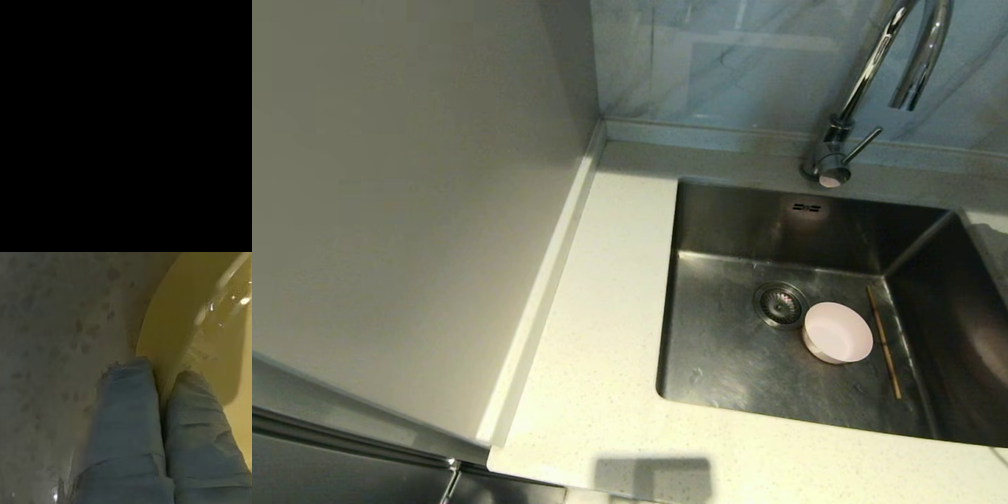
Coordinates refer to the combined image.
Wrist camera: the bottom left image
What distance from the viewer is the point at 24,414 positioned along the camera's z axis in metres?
0.15

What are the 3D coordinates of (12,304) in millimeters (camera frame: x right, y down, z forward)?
(-31, -20, 140)

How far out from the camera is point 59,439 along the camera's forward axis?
0.532 ft

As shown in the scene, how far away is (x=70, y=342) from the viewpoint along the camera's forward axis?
0.15m

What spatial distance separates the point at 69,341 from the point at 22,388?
0.02 m

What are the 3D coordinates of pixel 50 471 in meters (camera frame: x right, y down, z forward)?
(-0.025, 0.030, 0.165)

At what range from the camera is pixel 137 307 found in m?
0.16

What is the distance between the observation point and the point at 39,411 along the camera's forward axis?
0.15 metres

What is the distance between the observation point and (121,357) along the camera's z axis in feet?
0.52

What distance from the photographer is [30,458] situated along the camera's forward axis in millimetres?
160

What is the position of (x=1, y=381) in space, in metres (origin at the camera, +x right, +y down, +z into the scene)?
(-0.035, 0.001, 0.146)

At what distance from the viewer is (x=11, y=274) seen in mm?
137

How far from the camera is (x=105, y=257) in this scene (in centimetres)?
14.7
